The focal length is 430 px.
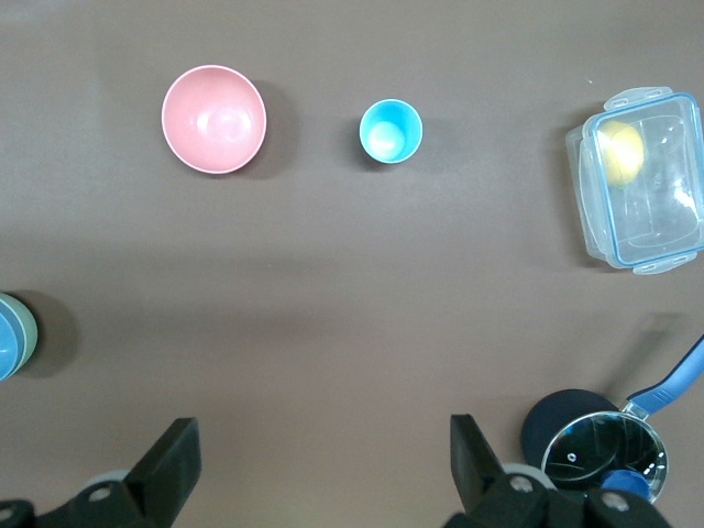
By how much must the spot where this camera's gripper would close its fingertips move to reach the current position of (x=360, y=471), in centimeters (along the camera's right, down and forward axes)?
(2.0, 26.3, 50.2)

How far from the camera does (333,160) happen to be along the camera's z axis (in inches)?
23.53

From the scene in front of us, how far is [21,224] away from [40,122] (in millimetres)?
150

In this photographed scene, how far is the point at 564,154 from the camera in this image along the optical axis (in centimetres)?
59.4

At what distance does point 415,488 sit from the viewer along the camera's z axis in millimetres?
669

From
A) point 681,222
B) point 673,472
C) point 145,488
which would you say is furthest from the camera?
point 673,472

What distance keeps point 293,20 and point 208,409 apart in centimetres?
57.7

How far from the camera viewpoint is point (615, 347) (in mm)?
634

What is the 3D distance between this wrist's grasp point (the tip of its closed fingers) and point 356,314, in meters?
0.464

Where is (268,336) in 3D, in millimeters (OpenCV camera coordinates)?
(-128, 105, 635)

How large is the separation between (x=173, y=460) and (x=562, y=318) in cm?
61.9

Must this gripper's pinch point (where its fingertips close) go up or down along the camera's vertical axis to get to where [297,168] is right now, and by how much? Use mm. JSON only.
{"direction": "up", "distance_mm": 196}

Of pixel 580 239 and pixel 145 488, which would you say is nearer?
pixel 145 488

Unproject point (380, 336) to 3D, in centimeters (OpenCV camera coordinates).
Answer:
(3.8, 10.4, 63.2)

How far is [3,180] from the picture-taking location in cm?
60.5

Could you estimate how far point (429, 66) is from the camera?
579 millimetres

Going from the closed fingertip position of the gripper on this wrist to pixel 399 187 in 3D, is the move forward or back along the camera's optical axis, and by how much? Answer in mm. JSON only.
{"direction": "forward", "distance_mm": 438}

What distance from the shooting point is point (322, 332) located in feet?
2.076

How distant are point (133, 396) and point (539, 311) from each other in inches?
24.74

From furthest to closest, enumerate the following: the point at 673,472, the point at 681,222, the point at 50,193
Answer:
the point at 673,472
the point at 50,193
the point at 681,222

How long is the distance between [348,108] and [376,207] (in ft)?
0.465

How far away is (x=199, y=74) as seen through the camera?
0.543 metres

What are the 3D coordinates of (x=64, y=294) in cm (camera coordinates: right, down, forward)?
(-43.3, 4.2, 62.9)

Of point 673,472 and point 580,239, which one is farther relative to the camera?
point 673,472

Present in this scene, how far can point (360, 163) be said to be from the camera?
59.8 centimetres

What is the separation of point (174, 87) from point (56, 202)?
0.829 ft

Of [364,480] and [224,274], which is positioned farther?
[364,480]
